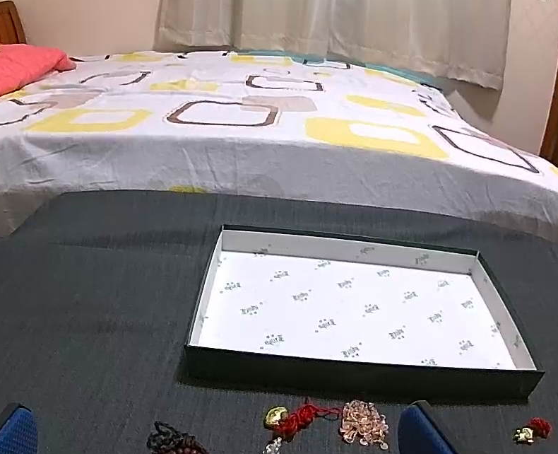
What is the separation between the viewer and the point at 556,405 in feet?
1.11

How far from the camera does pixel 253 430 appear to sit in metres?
0.30

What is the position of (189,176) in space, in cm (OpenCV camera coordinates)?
(-14.8, -8.6, 71.9)

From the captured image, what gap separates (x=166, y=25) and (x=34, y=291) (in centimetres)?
182.2

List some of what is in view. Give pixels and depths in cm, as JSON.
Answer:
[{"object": "red tassel charm", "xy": [298, 418], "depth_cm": 30.2}, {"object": "small red-and-gold charm", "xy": [531, 432], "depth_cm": 30.4}, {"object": "bed", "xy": [189, 141], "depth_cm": 71.6}]

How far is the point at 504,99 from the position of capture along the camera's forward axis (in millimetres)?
2004

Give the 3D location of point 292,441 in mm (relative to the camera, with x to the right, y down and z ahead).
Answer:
(14, 157, 295)

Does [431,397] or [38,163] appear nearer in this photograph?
[431,397]

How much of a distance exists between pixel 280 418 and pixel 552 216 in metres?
0.68

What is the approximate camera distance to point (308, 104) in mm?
1020

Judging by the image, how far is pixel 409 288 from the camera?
48.8 centimetres

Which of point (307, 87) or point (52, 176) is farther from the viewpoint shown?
point (307, 87)

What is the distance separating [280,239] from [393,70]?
1.67 meters

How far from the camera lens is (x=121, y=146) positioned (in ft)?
2.35

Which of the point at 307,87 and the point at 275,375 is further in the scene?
the point at 307,87

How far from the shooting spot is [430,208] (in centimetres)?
71.5

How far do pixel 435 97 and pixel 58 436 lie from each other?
171.0cm

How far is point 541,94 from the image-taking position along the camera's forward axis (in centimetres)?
197.2
